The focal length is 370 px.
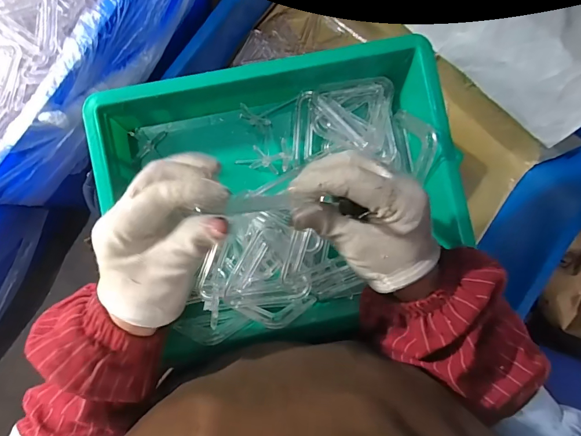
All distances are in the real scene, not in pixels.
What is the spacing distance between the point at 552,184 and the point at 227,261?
90.1 cm

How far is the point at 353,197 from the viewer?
23.5 cm

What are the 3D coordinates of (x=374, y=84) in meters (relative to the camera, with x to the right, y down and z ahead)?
(0.094, -0.152, 0.426)

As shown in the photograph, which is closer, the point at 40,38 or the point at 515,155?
the point at 40,38

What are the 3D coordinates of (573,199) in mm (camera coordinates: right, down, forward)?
(613, -40, 855)

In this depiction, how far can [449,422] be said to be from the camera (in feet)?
0.713

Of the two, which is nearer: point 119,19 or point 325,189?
point 325,189

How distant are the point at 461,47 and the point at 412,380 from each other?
0.743m

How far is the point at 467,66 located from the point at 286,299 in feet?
2.233

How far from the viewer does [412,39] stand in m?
0.375

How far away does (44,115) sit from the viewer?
45.4cm

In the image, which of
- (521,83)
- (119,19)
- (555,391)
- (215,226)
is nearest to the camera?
(215,226)

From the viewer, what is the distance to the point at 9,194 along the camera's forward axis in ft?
1.631

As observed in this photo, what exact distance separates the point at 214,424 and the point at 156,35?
0.557m

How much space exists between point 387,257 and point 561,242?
760 mm

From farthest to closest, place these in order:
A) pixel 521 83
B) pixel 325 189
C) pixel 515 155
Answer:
1. pixel 515 155
2. pixel 521 83
3. pixel 325 189

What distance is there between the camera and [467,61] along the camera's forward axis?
79.5 cm

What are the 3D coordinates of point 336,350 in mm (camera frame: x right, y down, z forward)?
(34, 102, 286)

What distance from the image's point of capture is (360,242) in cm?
24.7

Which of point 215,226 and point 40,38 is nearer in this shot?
point 215,226

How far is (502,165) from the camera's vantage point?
3.426 ft

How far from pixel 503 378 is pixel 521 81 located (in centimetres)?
72.6

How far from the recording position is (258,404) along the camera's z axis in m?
0.215
